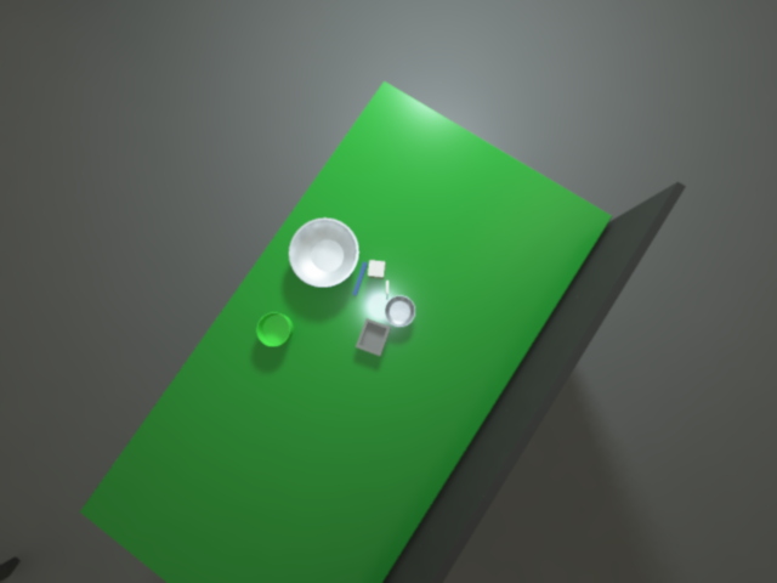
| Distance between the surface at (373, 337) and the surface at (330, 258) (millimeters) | 255 |
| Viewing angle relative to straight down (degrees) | 8 |
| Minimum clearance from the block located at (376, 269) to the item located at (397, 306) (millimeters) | 60 |
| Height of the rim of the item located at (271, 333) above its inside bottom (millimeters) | 34 |
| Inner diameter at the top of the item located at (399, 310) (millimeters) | 82 |
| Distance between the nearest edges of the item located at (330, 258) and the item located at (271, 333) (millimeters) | 110 |
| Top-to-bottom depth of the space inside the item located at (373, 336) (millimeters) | 14 |
